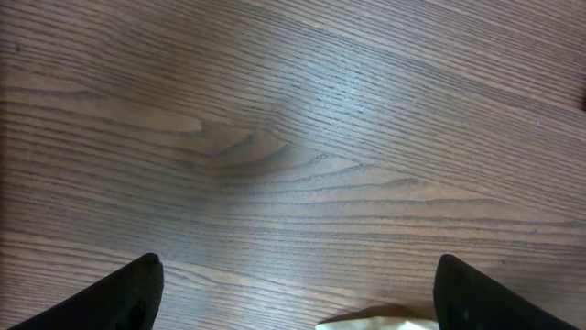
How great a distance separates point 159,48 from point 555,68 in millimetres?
322

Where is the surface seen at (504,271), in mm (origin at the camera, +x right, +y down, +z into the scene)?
(214, 108, 300)

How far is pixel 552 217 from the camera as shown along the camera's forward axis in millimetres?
291

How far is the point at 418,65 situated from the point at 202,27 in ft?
0.552

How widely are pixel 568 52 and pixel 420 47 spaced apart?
0.436 feet

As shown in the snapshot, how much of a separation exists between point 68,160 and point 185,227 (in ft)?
0.331

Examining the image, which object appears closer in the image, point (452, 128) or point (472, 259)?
point (452, 128)

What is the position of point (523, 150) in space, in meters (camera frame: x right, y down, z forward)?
(0.208, -0.014, 0.268)

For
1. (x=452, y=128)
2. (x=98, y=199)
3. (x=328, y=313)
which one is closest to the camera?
(x=98, y=199)

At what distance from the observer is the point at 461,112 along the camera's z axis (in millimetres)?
251

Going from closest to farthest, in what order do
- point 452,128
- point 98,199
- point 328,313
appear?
point 98,199 < point 452,128 < point 328,313

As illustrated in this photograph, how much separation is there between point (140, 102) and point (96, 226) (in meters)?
0.108

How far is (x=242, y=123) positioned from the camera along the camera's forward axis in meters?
0.232

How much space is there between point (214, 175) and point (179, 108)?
0.058m

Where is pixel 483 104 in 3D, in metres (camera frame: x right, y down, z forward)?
(0.162, -0.053, 0.252)

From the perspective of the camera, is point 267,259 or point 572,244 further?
point 572,244

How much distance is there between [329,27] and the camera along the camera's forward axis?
0.222m

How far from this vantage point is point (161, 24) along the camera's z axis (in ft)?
0.683

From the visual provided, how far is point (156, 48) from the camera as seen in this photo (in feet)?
0.694

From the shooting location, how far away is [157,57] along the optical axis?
0.213 meters

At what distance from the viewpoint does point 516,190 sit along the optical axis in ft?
0.911

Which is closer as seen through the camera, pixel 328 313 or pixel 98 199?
pixel 98 199

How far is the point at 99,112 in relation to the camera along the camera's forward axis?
0.218 metres
